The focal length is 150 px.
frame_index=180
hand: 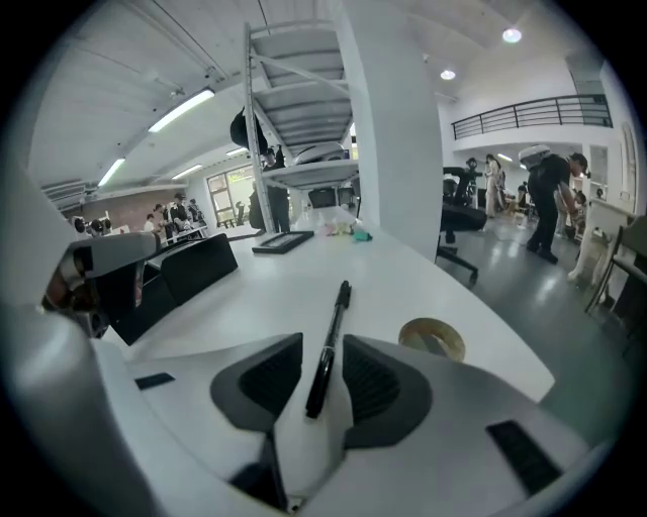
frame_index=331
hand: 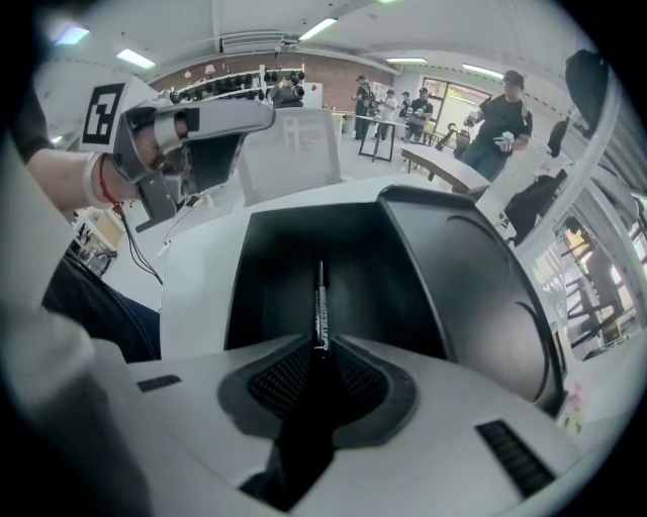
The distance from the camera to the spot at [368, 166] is 231.1 cm.
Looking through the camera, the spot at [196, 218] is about 158.7 cm away.
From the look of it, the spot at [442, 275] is 9.0 cm from the camera.
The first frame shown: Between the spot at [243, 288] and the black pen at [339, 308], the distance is 17.0 cm.
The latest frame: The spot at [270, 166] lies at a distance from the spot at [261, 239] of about 58.0 cm.
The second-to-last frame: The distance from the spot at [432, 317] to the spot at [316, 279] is 16.4 cm.
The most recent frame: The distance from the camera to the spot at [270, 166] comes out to 56.9 cm.
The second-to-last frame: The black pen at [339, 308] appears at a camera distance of 16.2 cm.
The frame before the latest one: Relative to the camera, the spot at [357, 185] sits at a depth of 148.6 cm.
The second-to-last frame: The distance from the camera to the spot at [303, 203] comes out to 173.1 cm.
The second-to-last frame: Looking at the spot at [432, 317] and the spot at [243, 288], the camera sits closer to the spot at [432, 317].
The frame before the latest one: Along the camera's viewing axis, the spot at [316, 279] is 23.6 cm out.
